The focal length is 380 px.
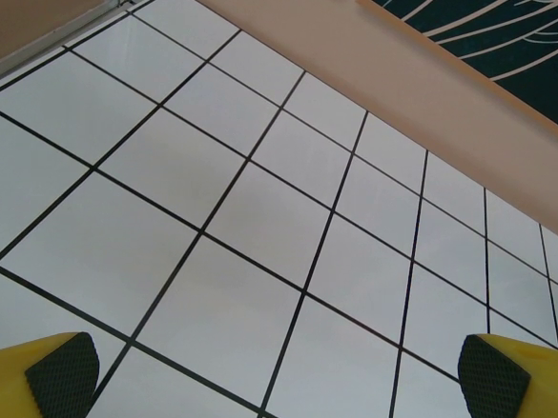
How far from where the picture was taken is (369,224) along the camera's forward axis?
0.40m

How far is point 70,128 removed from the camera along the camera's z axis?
310 mm

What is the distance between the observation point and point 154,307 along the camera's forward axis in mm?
261

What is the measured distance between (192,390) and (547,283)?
0.46m

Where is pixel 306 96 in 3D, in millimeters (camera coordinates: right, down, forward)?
(34, -140, 472)

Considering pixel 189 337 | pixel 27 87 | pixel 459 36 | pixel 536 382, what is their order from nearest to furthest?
pixel 536 382, pixel 189 337, pixel 27 87, pixel 459 36

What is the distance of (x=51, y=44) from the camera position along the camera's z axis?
39.6 cm

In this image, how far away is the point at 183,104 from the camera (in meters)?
0.38

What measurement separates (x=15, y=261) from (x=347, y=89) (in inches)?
16.80

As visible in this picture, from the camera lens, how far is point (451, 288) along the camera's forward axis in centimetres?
39.5

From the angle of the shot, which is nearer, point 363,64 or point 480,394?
point 480,394

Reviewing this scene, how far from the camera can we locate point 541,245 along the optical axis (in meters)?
0.52

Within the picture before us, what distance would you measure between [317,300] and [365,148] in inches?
8.81

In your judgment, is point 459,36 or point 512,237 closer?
point 459,36

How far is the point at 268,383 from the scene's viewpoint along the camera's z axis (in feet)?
0.87

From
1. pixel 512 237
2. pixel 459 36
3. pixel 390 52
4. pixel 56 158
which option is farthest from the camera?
pixel 512 237

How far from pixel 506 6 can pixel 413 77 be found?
0.12 m

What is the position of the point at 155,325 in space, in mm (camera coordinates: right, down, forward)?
(-84, 80, 255)

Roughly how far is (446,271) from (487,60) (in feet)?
0.81

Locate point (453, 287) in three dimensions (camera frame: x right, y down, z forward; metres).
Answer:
(0.184, 0.083, 0.399)

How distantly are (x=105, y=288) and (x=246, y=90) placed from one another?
272mm

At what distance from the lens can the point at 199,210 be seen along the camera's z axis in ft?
1.05

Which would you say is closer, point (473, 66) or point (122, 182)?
point (122, 182)
